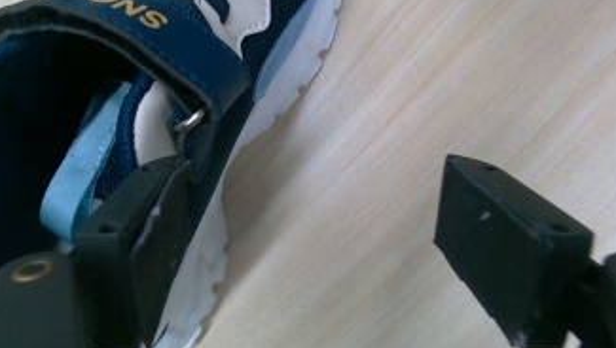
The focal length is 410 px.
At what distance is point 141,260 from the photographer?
0.069 metres

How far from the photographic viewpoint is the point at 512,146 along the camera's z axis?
0.580ft

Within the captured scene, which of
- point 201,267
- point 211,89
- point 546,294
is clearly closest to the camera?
point 546,294

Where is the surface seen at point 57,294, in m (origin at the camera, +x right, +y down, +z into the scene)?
(-0.037, 0.018, 0.058)

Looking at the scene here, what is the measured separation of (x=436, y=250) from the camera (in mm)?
177

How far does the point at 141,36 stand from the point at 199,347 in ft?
0.458

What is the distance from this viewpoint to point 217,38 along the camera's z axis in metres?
0.102

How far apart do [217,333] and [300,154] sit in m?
0.086

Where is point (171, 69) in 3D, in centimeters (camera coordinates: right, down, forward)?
(-3.1, -2.4, 9.0)

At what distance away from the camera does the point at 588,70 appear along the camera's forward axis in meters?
0.177

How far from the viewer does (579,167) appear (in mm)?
176

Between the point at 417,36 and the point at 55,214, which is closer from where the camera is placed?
the point at 55,214

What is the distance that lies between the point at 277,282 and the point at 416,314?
2.31 inches

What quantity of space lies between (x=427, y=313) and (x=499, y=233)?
0.106 m

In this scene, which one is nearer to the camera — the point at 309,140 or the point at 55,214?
the point at 55,214

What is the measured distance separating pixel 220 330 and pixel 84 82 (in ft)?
0.380

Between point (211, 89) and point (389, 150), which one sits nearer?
point (211, 89)

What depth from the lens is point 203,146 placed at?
0.315ft

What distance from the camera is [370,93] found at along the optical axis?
0.586ft

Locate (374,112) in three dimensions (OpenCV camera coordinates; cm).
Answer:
(2.8, -2.7, 17.8)

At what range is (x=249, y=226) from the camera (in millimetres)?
179

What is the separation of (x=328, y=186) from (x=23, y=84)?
117mm

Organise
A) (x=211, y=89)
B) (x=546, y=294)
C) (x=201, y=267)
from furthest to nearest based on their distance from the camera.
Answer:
(x=201, y=267)
(x=211, y=89)
(x=546, y=294)
